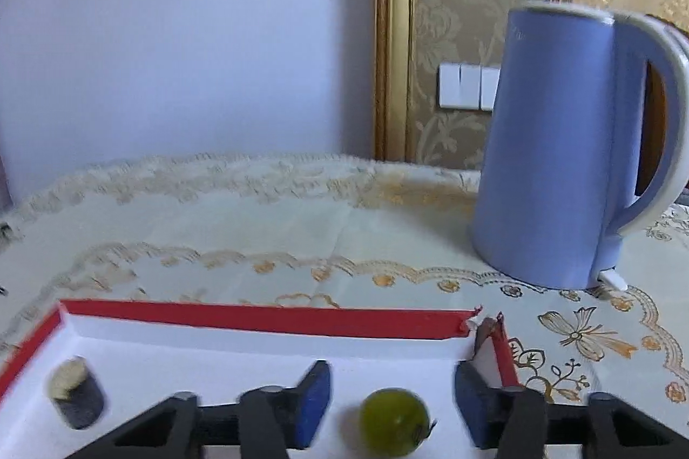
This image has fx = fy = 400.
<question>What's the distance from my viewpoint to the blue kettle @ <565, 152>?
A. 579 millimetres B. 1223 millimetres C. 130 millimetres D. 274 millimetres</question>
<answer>D</answer>
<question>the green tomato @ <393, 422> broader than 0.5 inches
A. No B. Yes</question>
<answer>B</answer>
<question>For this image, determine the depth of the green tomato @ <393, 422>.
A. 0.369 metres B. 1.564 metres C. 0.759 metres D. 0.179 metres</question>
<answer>D</answer>
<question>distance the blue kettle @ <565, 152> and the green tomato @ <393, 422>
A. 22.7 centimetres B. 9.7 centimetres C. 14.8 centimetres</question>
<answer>A</answer>
